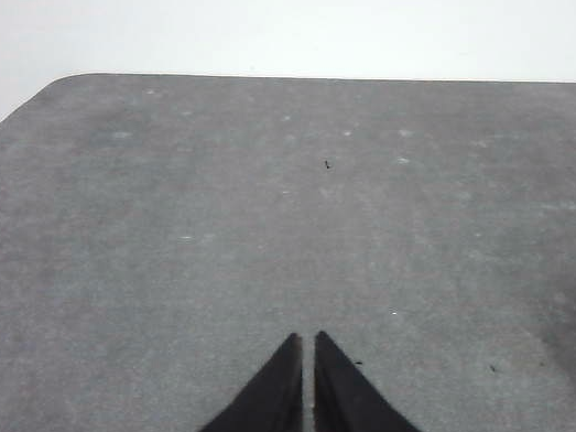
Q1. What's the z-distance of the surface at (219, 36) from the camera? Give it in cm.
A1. about 68.5 cm

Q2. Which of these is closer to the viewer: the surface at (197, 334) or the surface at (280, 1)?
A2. the surface at (197, 334)

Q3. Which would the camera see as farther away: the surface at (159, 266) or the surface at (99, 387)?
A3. the surface at (159, 266)

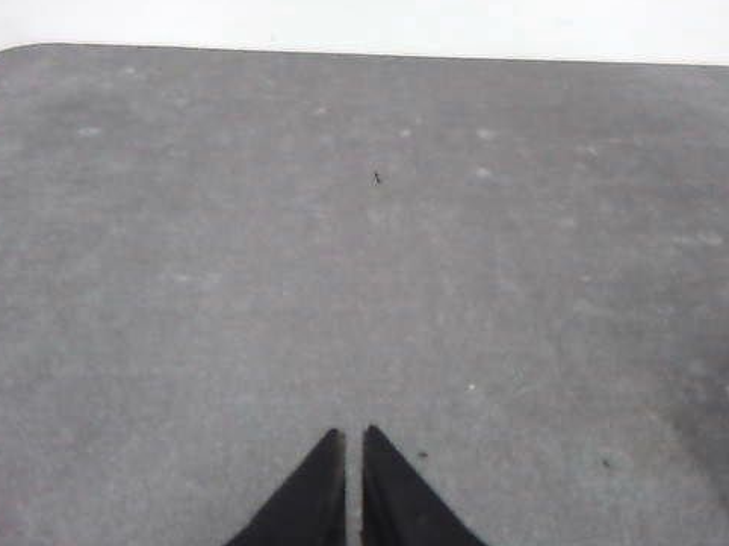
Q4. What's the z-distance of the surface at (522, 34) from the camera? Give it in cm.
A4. about 70.0 cm

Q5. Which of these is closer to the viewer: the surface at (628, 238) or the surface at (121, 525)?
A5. the surface at (121, 525)

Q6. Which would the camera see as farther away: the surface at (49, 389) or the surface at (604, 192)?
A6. the surface at (604, 192)

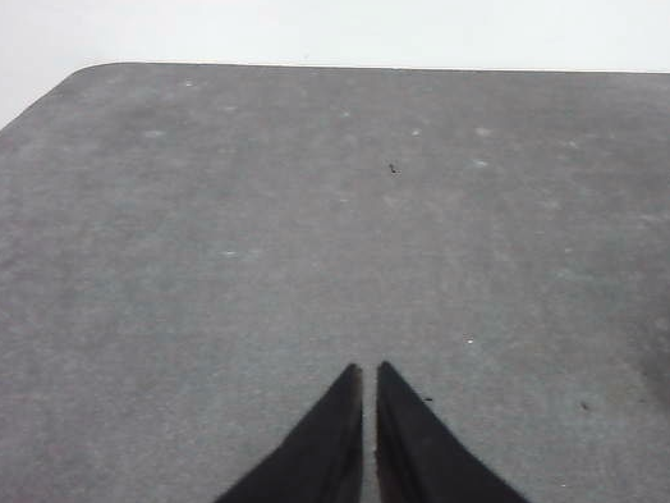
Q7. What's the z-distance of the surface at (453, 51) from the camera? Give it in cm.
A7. about 69.1 cm

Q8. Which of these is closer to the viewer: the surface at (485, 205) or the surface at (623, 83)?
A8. the surface at (485, 205)

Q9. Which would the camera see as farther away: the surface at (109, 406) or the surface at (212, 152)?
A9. the surface at (212, 152)

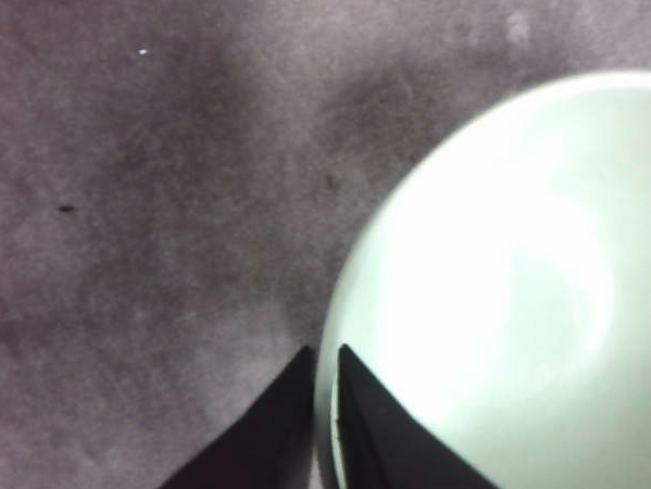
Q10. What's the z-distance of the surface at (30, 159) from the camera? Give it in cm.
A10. about 13.1 cm

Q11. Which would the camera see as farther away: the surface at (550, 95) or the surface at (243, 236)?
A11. the surface at (243, 236)

